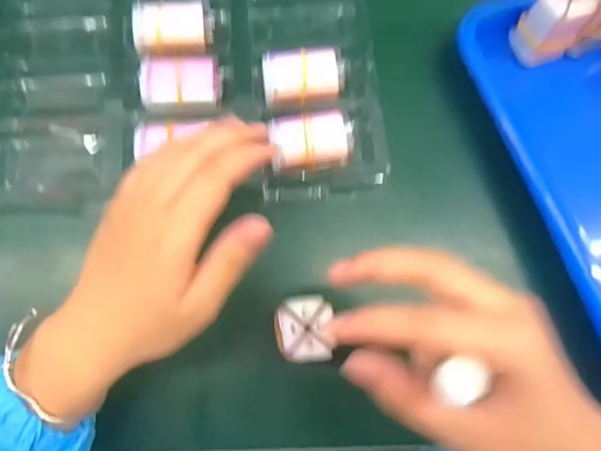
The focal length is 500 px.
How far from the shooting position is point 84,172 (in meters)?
0.362

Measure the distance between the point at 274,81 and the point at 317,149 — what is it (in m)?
0.061

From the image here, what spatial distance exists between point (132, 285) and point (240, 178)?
0.077m

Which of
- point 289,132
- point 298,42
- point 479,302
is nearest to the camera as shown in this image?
point 479,302

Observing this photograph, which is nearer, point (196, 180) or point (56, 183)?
point (196, 180)

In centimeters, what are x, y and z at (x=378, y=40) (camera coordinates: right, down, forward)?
(6.7, -16.8, 44.1)

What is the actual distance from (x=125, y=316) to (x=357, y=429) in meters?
0.201

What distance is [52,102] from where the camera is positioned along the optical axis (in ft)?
1.215

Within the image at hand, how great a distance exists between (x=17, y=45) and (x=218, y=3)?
0.172 meters

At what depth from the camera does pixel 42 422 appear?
0.253 m

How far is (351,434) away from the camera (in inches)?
14.74

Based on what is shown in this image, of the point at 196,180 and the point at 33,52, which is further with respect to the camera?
the point at 33,52

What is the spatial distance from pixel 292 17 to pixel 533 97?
199 mm

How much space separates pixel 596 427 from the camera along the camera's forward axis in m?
0.248

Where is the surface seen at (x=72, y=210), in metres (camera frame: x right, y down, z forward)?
(-0.171, -0.012, 0.351)

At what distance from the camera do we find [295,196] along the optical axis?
0.372 m

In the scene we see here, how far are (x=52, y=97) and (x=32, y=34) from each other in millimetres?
63

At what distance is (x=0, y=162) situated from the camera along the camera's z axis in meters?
0.349

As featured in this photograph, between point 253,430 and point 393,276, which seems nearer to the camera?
point 393,276

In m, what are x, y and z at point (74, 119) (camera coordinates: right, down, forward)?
(-0.182, -0.085, 0.370)

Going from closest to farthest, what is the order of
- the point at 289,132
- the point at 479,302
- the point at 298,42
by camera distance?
1. the point at 479,302
2. the point at 289,132
3. the point at 298,42

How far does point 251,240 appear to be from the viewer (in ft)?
0.849

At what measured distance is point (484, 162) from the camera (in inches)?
15.88
